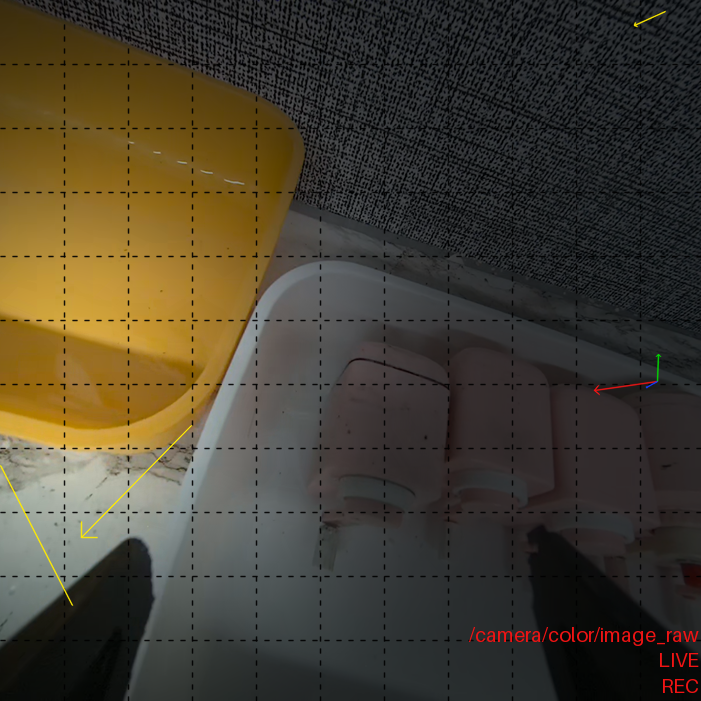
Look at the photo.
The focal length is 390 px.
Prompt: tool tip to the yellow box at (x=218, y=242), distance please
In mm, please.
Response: 265 mm

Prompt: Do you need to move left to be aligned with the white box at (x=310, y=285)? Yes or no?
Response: yes

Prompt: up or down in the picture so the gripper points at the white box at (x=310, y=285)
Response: up

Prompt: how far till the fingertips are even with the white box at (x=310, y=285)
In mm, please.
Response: 153 mm

